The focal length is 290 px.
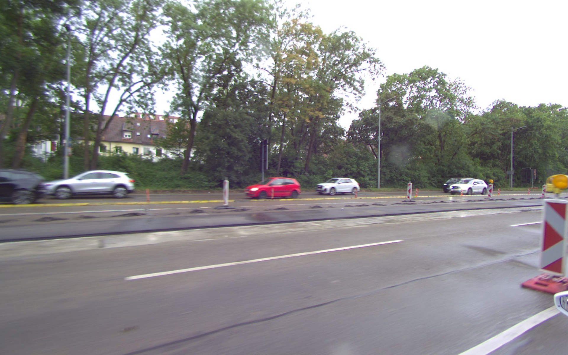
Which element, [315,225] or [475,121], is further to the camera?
[475,121]

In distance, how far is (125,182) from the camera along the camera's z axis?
1764cm

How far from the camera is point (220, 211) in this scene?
1138 cm

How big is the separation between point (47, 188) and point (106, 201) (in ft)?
8.35

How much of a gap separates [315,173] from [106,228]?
2486 centimetres

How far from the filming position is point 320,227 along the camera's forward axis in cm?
839

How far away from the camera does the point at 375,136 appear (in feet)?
114

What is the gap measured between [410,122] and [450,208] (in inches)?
805

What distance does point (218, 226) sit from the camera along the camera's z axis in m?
8.69

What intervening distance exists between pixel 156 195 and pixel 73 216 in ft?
28.2

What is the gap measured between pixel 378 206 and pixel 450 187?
22.5 metres

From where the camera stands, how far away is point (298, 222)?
9.64 meters

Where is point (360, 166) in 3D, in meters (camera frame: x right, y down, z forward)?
(8.30, -1.42, 32.43)

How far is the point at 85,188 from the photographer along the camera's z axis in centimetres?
1674

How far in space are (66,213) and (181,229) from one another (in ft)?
17.2

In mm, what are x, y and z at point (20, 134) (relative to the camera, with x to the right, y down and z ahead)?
(-17573, -2868, 19290)

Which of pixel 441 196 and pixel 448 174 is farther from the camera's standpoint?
pixel 448 174

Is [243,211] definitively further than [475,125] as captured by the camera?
No

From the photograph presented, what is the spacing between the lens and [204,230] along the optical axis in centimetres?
823

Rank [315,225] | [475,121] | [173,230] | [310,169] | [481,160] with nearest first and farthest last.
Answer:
1. [173,230]
2. [315,225]
3. [310,169]
4. [475,121]
5. [481,160]

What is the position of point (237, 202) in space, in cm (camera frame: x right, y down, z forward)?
(-256, 118, 1546)

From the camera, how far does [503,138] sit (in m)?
51.0

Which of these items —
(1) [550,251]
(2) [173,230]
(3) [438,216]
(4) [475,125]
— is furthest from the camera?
(4) [475,125]
